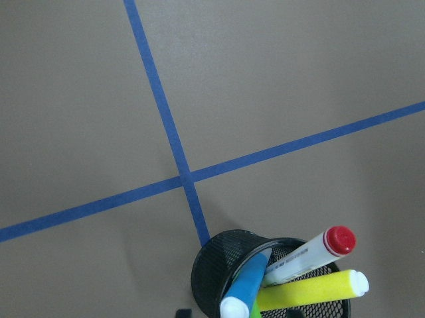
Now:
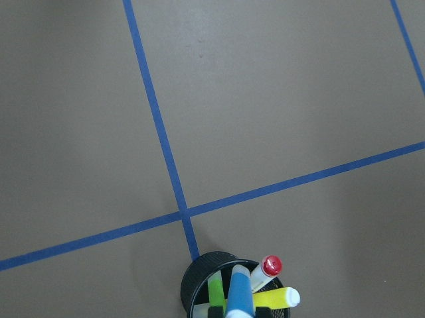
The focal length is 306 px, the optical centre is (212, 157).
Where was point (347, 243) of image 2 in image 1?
[378, 209]
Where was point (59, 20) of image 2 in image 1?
out of view
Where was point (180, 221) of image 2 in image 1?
[181, 188]
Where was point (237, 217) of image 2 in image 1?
[252, 182]
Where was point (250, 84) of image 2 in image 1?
[262, 18]
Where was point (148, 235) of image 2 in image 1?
[141, 207]
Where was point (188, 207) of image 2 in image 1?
[190, 170]
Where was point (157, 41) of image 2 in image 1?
out of view
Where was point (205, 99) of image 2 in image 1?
[207, 34]
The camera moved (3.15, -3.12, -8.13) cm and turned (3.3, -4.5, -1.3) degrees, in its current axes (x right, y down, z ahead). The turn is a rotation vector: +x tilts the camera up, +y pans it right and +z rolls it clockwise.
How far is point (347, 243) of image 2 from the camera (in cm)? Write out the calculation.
In image 1: (378, 209)
Lens distortion: small
Without the rotation = (378, 209) rotated by (-3.3, 4.5, 1.3) degrees = (411, 235)
Shift in x = 411 - 347 = 64 px
Pixels from centre = 411 - 212 = 199 px
Depth = (focal length * move right - pixels from centre * move ahead) / shift = (306 * 3.15 - 199 * (-8.13)) / 64 = (963.9 - (-1617.87)) / 64 = 2581.77 / 64 = 40.3 cm
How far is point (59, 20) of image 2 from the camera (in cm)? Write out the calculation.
In image 1: out of view, so can't triangulate
Estimated depth ~ 38.3 cm
